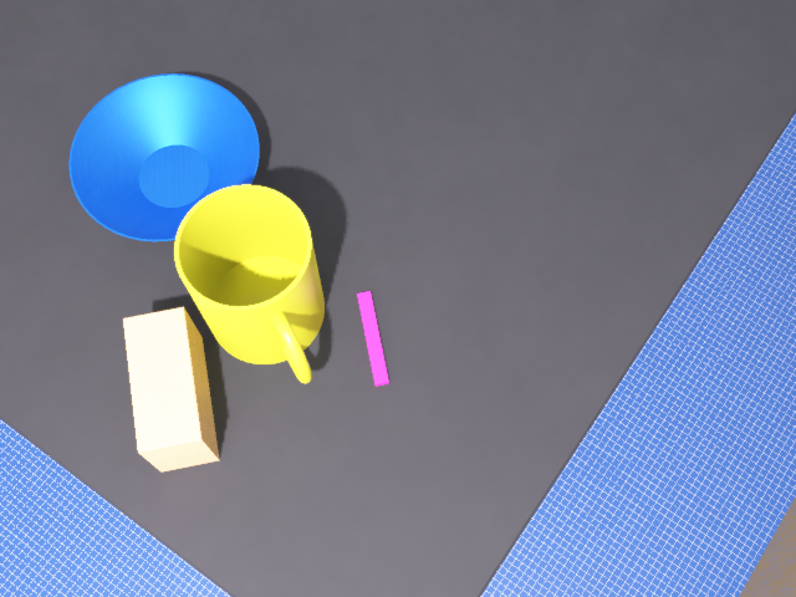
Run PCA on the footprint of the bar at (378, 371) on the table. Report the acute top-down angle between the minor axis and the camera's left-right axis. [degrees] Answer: around 10°
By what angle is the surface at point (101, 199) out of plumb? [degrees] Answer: around 51°
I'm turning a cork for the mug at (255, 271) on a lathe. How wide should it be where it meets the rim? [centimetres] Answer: around 9 cm
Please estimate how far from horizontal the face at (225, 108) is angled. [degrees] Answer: around 41°
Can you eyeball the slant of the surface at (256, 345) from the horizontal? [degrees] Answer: around 90°
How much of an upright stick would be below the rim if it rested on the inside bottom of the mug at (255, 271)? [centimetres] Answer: around 12 cm
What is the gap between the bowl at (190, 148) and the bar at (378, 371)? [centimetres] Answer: around 12 cm
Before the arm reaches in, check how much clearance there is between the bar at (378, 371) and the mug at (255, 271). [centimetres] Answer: around 3 cm
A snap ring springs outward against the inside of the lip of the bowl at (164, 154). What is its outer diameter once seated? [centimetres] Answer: around 15 cm
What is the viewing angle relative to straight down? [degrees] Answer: around 21°
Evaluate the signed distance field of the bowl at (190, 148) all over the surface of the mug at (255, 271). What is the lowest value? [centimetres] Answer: around 2 cm
